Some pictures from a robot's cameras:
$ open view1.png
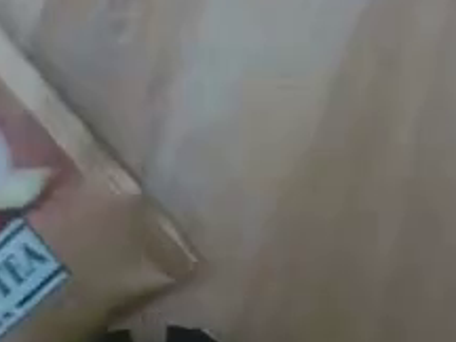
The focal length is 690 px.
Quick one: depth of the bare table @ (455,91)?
0.107 m.
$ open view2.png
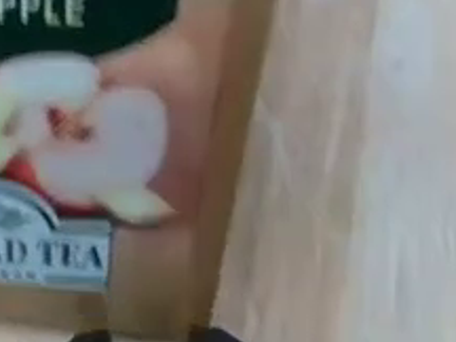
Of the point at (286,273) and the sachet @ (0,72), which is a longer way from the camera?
The point at (286,273).
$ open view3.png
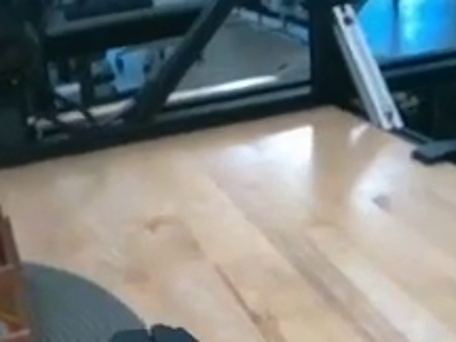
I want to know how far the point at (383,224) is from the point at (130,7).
0.761 m.
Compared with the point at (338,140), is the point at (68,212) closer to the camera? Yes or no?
Yes.
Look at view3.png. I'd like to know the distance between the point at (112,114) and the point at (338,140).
0.237 m.
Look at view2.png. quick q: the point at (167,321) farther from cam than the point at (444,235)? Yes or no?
No.
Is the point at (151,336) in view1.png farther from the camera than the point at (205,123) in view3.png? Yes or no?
No.
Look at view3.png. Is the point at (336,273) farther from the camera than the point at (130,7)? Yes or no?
No.
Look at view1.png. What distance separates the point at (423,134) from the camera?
0.107 m.
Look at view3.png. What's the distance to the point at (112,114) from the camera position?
0.738 m.
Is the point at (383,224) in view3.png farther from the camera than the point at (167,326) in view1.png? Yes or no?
Yes.
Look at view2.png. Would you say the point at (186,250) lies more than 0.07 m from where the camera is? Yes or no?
Yes.
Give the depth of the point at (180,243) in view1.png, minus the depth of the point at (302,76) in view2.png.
-0.023 m.
